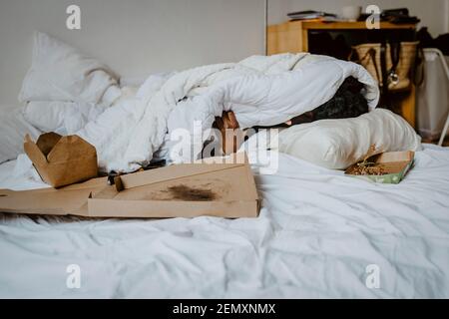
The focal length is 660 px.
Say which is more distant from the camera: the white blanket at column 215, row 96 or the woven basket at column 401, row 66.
woven basket
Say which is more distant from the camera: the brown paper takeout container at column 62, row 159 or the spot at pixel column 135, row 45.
spot at pixel column 135, row 45
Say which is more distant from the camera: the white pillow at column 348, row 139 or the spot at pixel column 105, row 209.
white pillow at column 348, row 139
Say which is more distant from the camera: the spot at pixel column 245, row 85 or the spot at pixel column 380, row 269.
spot at pixel column 245, row 85
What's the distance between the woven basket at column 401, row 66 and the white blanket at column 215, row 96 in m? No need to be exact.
1.3
